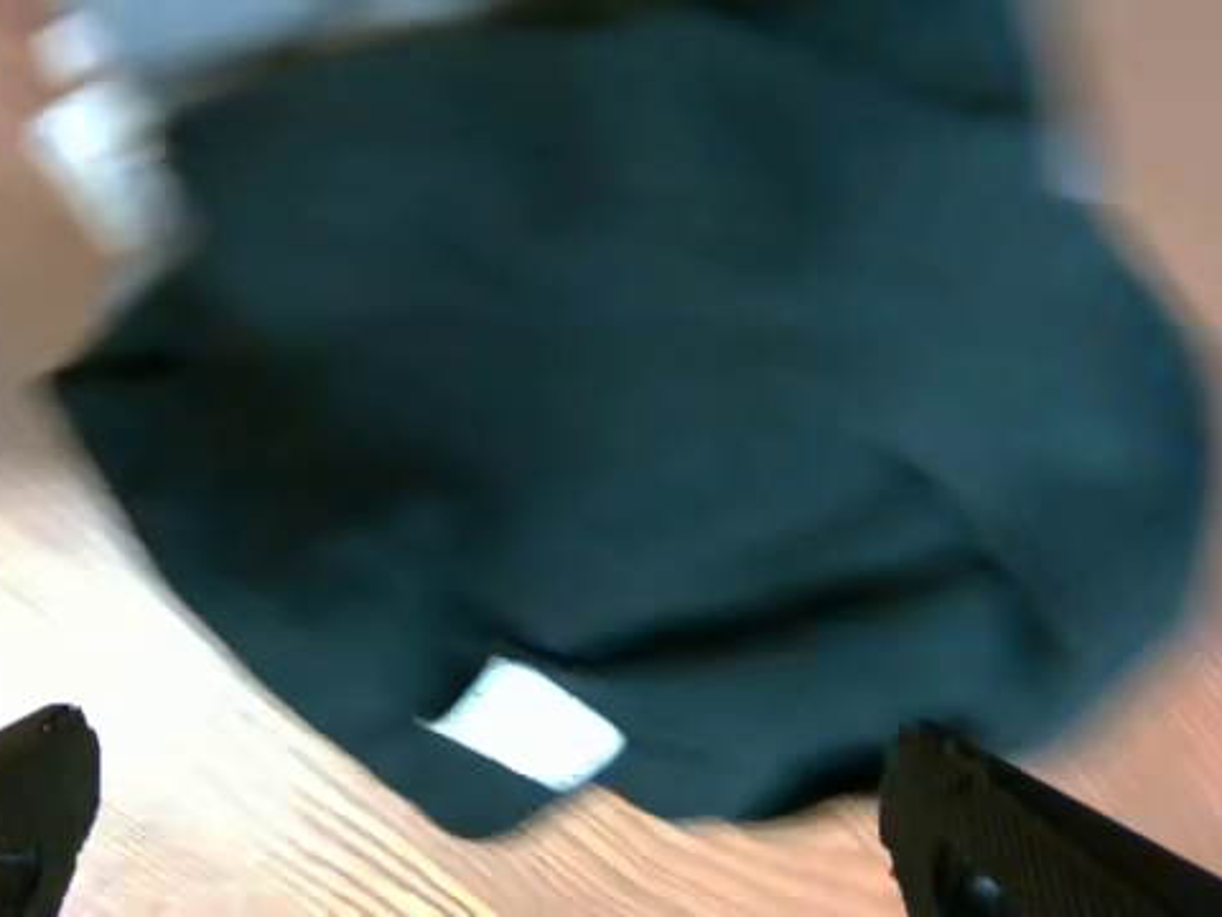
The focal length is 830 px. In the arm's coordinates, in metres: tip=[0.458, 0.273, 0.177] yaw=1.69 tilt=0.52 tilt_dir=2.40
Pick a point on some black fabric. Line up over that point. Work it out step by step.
Black fabric: at (647, 380)
Spot straight below the gripper: (332, 577)
Offset right in the image ≈ 0.045 m
Offset up in the image ≈ 0.042 m
Image right, in the arm's axes = (cos(yaw), sin(yaw)) = (cos(1.69), sin(1.69)) = (-0.119, 0.993)
Image up, in the arm's axes = (-sin(yaw), cos(yaw)) = (-0.993, -0.119)
Move = offset right * image right + offset up * image up = 0.045 * (-0.119, 0.993) + 0.042 * (-0.993, -0.119) = (-0.047, 0.040) m
Goal = tip + move = (0.458, 0.273) + (-0.047, 0.040) = (0.411, 0.313) m
Distance to move = sqrt((-0.047)^2 + 0.040^2) = 0.062 m
Lined up to begin with (within 0.02 m)? 0.062 >= 0.02, so no
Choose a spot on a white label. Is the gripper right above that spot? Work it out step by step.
White label: at (518, 722)
Spot straight below the gripper: (332, 577)
Offset right in the image ≈ 0.037 m
Offset up in the image ≈ -0.033 m
Image right, in the arm's axes = (cos(yaw), sin(yaw)) = (cos(1.69), sin(1.69)) = (-0.119, 0.993)
Image up, in the arm's axes = (-sin(yaw), cos(yaw)) = (-0.993, -0.119)
Move = offset right * image right + offset up * image up = 0.037 * (-0.119, 0.993) + (-0.033) * (-0.993, -0.119) = (0.028, 0.041) m
Goal = tip + move = (0.458, 0.273) + (0.028, 0.041) = (0.486, 0.314) m
Distance to move = sqrt(0.028^2 + 0.041^2) = 0.050 m
Lined up (within 0.02 m)? 0.050 >= 0.02, so no
